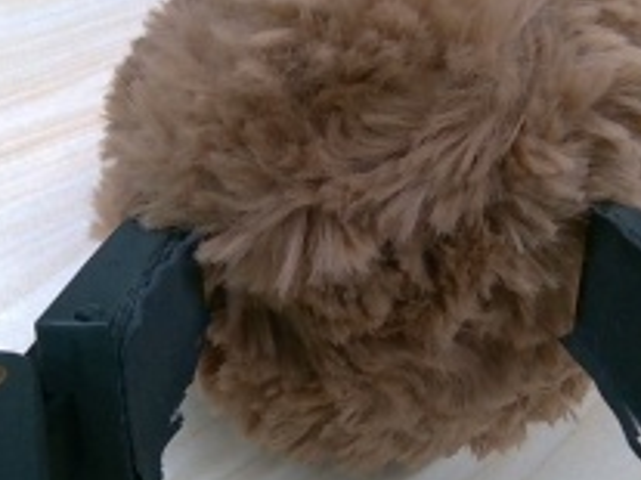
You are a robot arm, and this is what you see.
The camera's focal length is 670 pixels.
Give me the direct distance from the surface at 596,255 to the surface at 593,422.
The distance separating the surface at 596,255 and the surface at 593,422 is roughly 112 millimeters.
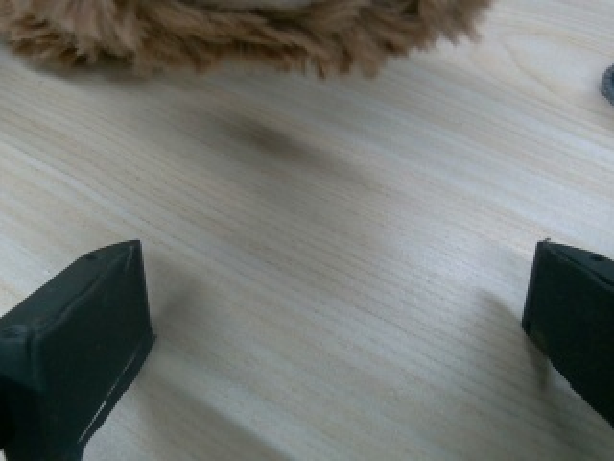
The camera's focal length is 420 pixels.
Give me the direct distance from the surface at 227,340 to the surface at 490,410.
The distance separating the surface at 227,340 and the surface at 490,410 is roughly 61 millimeters.
